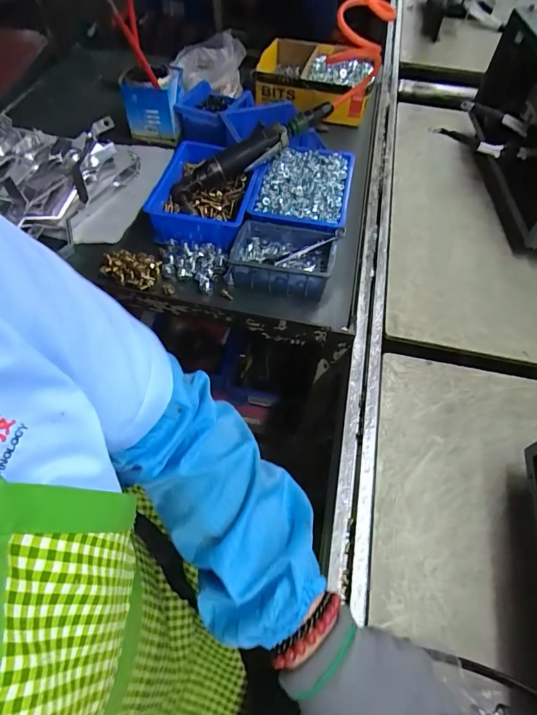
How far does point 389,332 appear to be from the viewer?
1.864 feet

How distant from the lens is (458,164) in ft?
2.424

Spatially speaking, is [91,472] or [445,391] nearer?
[91,472]

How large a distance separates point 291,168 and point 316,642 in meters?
0.641

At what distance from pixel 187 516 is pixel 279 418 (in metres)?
0.571

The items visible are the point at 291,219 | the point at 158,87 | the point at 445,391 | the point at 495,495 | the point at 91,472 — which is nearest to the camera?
the point at 91,472

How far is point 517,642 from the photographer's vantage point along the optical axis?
37.0 centimetres

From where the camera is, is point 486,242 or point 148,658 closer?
point 148,658

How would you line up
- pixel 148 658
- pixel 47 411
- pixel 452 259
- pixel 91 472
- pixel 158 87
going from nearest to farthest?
pixel 47 411
pixel 91 472
pixel 148 658
pixel 452 259
pixel 158 87

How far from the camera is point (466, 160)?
2.378 feet

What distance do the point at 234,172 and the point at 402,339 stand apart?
1.251 feet

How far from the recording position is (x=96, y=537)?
226mm

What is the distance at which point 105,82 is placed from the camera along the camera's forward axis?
36.07 inches

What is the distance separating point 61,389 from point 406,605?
379 mm

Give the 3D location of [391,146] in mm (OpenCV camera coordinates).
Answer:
(255, -437, 822)

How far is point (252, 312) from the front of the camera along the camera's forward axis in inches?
21.79

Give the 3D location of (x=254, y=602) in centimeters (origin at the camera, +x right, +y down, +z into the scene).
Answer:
(-0.9, 17.2, 27.7)

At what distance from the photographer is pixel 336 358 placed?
59.5 cm

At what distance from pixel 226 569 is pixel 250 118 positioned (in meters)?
0.716

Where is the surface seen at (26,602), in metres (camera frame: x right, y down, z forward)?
(-0.109, 0.111, 0.179)

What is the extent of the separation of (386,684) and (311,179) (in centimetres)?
63.4

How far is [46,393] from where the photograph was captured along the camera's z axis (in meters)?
0.195

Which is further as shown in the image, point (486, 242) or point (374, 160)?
point (374, 160)
